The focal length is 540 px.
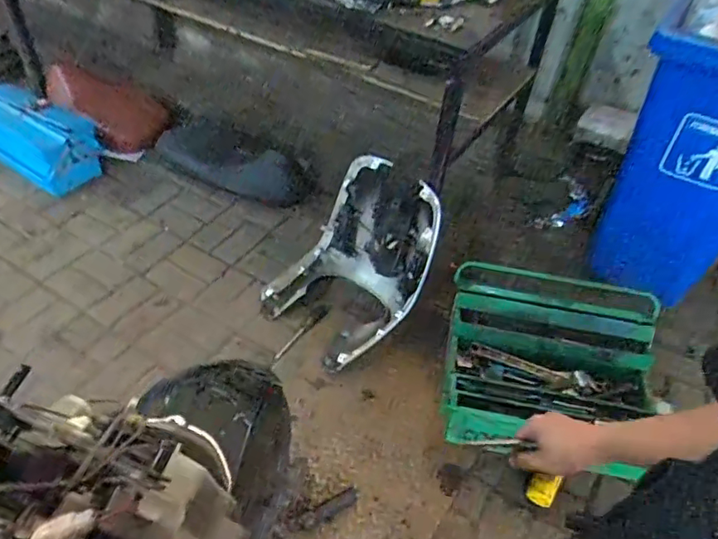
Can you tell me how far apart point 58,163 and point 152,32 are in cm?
94.9

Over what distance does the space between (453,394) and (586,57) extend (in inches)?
42.90

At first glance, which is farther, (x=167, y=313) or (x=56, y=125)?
(x=56, y=125)

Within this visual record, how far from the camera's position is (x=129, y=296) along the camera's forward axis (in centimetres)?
175.1

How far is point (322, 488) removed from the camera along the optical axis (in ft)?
4.322

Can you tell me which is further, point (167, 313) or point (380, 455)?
point (167, 313)

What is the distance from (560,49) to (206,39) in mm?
1552

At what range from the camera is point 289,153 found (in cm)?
210.9

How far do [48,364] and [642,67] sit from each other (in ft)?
6.978

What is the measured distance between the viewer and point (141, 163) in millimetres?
2110

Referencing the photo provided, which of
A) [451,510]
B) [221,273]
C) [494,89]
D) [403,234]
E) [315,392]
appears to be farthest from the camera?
[494,89]

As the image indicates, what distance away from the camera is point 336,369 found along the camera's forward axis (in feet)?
5.026

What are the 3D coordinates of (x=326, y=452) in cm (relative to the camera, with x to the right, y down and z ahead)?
(-8.3, 46.3, 138.0)

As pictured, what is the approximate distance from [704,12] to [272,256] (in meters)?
1.379

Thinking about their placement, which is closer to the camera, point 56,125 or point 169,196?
point 56,125

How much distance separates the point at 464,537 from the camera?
4.147ft

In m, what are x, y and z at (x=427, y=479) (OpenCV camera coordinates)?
(0.170, 0.523, 1.355)

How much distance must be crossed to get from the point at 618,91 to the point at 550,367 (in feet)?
3.313

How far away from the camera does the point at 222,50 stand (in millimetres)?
2532

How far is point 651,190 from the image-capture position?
1.545 metres

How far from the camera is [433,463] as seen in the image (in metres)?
1.379

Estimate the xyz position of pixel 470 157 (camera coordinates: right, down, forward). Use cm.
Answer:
(40.7, -40.7, 199.1)

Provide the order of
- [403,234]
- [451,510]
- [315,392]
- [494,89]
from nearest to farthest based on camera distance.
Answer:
[451,510] < [315,392] < [403,234] < [494,89]
